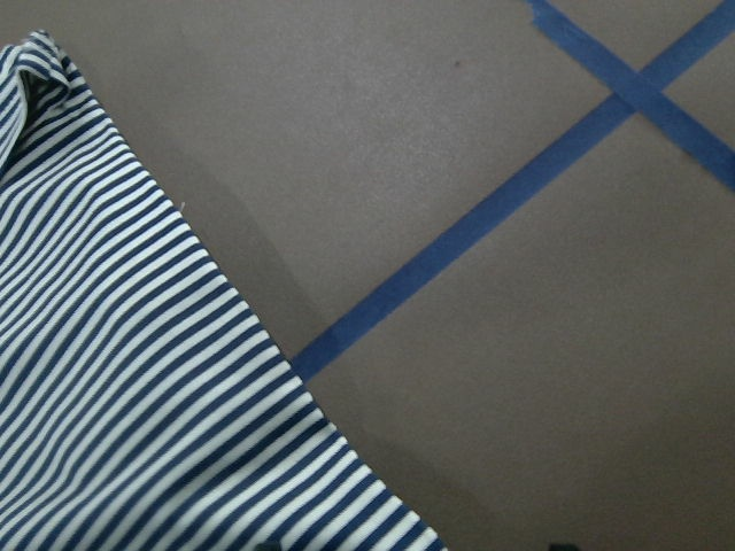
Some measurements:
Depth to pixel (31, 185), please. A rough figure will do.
Roughly 21 centimeters

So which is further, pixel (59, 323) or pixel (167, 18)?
Pixel (167, 18)

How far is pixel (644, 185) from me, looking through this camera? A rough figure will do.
Roughly 17 centimeters

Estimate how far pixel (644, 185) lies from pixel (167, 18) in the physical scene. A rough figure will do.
Roughly 21 centimeters

